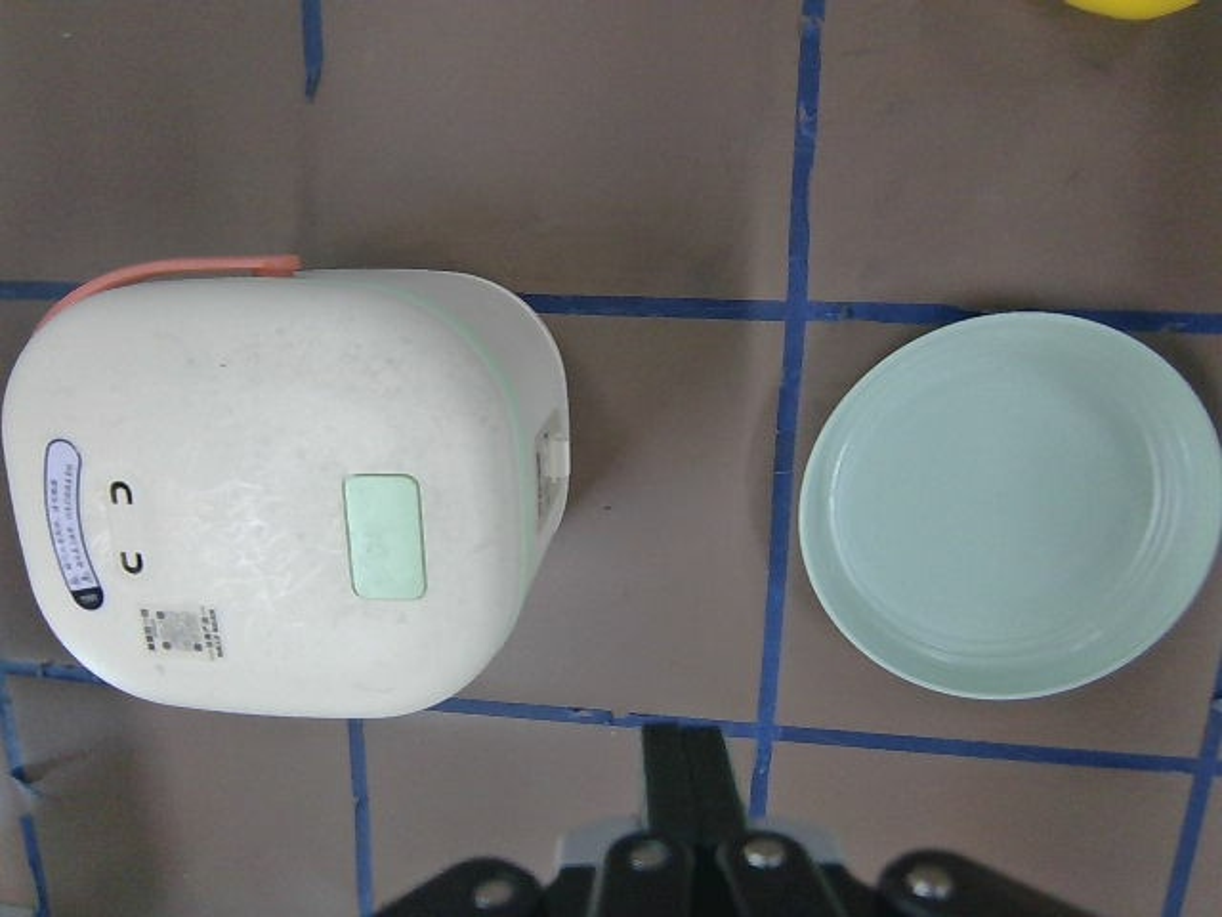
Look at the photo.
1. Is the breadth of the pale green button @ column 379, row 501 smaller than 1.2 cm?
no
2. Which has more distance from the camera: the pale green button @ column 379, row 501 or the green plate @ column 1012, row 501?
The green plate sits farther back.
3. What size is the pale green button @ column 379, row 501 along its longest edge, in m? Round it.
It comes to about 0.05 m.
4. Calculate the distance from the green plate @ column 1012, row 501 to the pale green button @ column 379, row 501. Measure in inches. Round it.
Straight line: 12 in.
